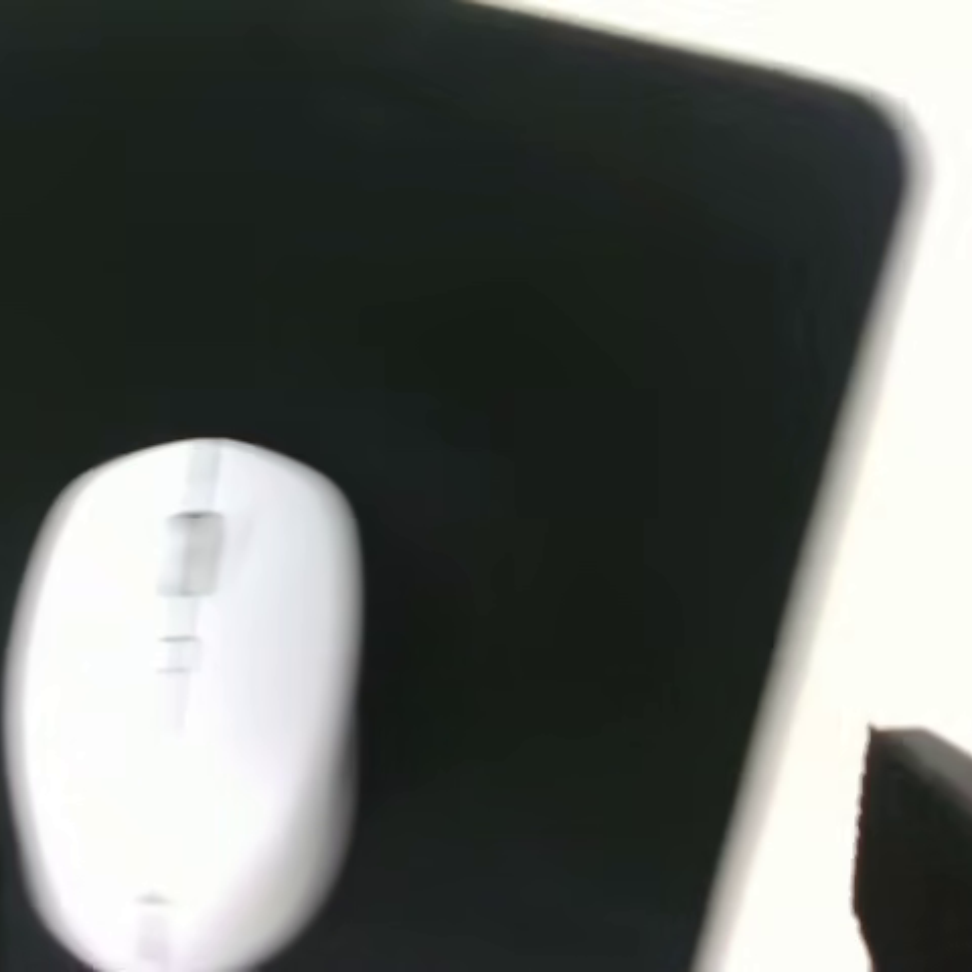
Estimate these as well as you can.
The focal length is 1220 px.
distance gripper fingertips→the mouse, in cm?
Distance from the claw tips to the mouse is estimated at 11.2cm.

